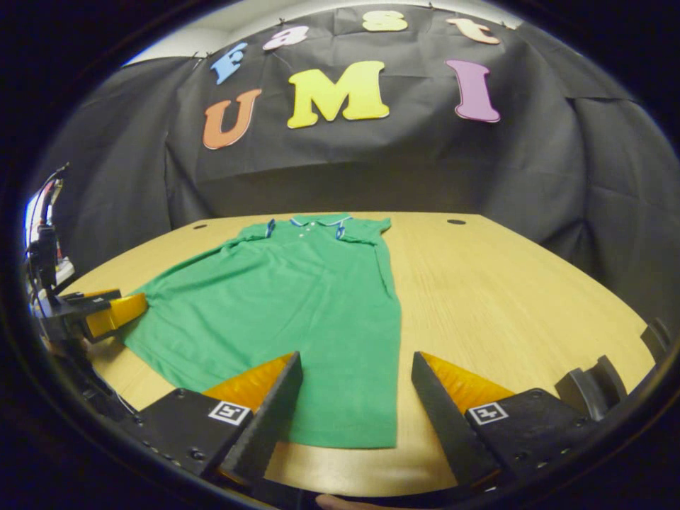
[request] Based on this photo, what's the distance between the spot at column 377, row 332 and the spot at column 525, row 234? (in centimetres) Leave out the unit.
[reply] 71
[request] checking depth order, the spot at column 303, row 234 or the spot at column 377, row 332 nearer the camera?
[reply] spot at column 377, row 332
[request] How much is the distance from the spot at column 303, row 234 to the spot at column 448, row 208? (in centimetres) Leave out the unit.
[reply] 48
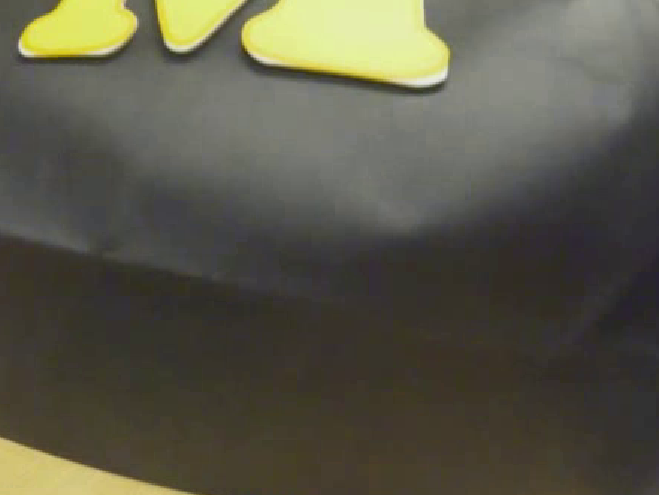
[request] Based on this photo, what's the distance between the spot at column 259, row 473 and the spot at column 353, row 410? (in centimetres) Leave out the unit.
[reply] 8
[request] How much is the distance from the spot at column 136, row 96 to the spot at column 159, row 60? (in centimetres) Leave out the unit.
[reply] 4
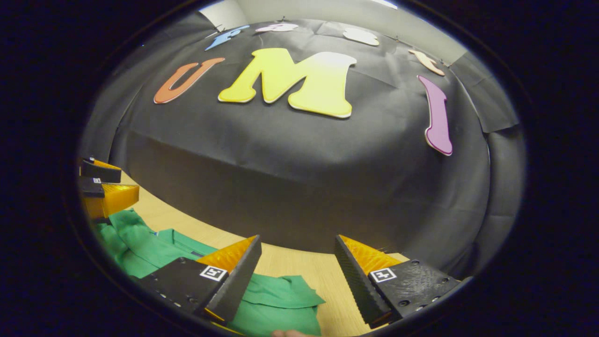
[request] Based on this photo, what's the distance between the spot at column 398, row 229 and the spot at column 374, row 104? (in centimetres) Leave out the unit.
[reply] 36
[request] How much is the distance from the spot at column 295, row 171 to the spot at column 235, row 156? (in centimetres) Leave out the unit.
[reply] 13
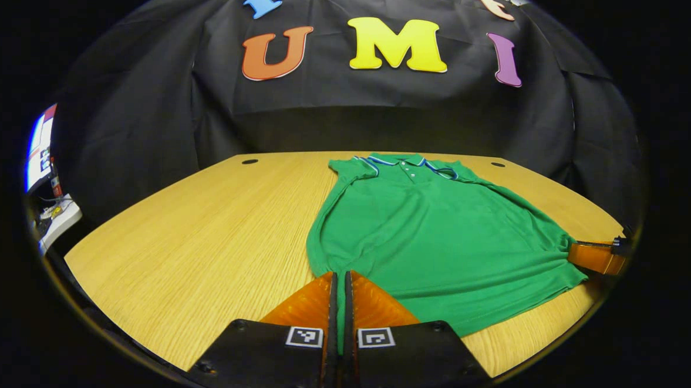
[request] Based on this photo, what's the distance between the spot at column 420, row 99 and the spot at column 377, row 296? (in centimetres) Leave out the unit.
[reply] 66
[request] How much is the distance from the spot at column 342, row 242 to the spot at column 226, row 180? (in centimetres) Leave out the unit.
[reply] 37
